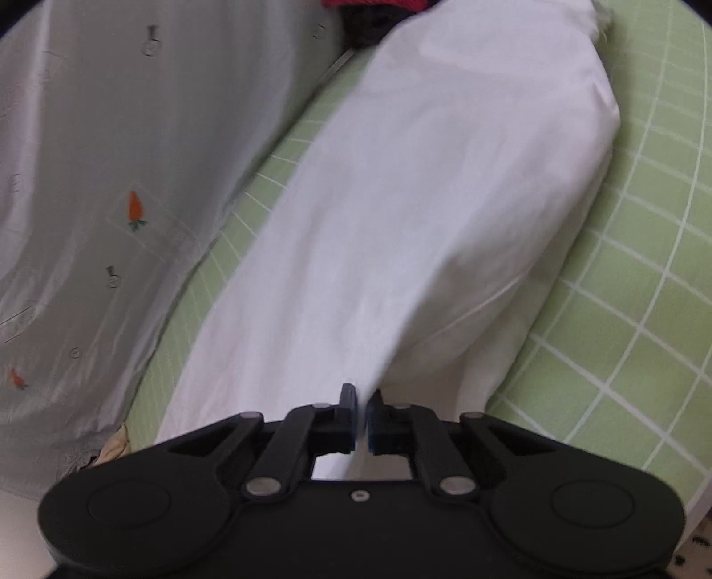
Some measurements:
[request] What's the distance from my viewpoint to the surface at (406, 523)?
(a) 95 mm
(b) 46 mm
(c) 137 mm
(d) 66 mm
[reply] b
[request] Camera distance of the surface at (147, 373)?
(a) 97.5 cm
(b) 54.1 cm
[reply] b
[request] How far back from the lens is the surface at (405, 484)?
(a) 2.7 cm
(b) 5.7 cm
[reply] b
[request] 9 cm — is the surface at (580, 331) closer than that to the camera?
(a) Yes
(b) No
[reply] b
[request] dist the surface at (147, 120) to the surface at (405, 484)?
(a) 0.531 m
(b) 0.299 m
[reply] a
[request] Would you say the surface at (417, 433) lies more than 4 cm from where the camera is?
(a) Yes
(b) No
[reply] a
